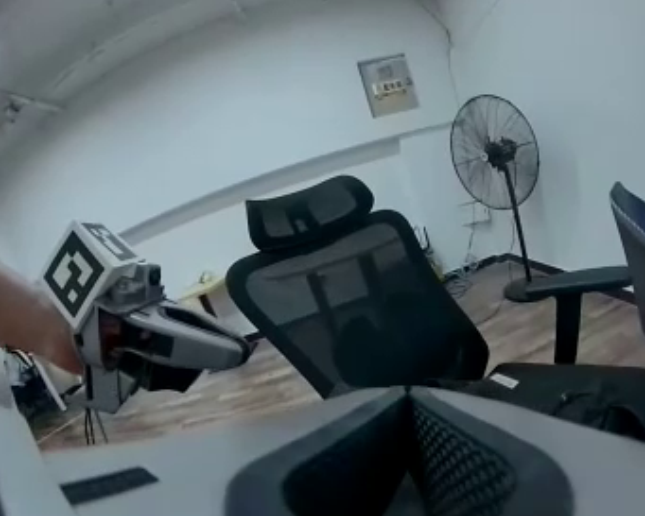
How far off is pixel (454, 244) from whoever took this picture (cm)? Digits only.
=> 256.6
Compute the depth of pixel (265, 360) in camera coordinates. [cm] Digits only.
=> 240.1
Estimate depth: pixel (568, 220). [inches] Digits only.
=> 55.5
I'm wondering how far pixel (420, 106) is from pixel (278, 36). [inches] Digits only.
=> 59.1
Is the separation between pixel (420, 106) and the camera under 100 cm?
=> No
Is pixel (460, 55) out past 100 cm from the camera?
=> Yes
